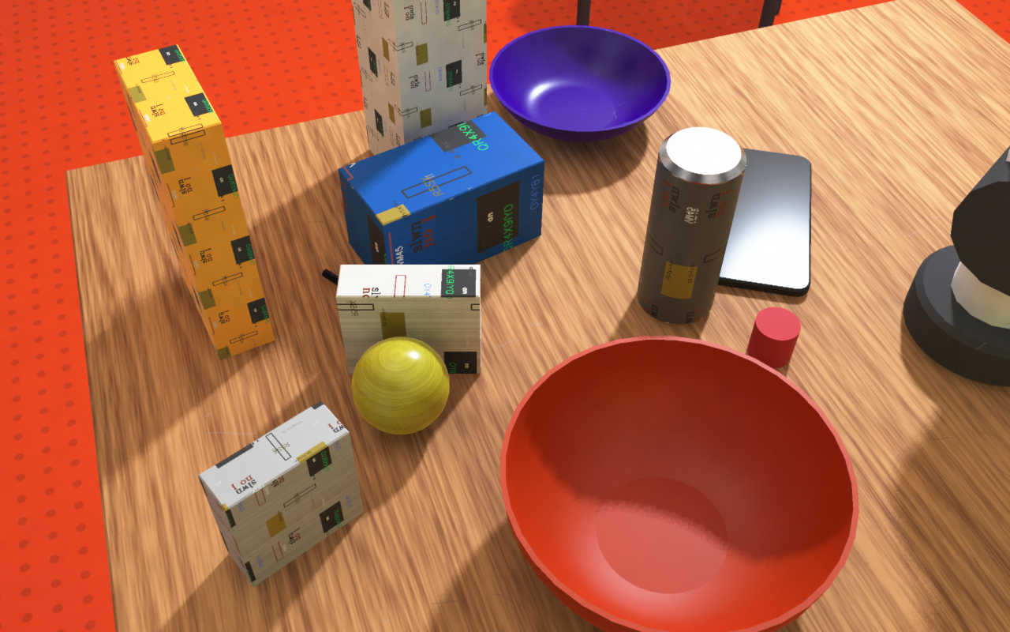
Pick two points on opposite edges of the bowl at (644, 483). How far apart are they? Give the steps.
True size ≈ 18.8 cm
Edges: (500, 483), (857, 483)
Size in the image = 857 - 500 = 357 px
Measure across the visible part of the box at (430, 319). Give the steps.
True size ≈ 8.7 cm
Edges: (339, 319), (480, 319)
Size in the image = 480 - 339 = 141 px
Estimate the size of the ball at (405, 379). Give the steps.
True size ≈ 5.8 cm
Edges: (365, 420), (435, 350)
Size in the image = √((435 - 365)² + (420 - 350)²) = 99 px
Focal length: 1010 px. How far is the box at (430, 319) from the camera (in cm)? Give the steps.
Distance from the camera = focal length · true size / size in the image = 1010 · 8.7 / 141 = 62.3 cm
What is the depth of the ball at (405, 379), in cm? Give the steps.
Distance from the camera = focal length · true size / size in the image = 1010 · 5.8 / 99 = 59.2 cm
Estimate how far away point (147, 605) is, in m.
0.554
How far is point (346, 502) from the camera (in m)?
0.574
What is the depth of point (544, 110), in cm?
85.1
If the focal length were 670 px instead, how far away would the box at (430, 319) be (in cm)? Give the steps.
Distance from the camera = focal length · true size / size in the image = 670 · 8.7 / 141 = 41.3 cm
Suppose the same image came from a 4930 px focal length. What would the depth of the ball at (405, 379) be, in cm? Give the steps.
Distance from the camera = focal length · true size / size in the image = 4930 · 5.8 / 99 = 288.8 cm
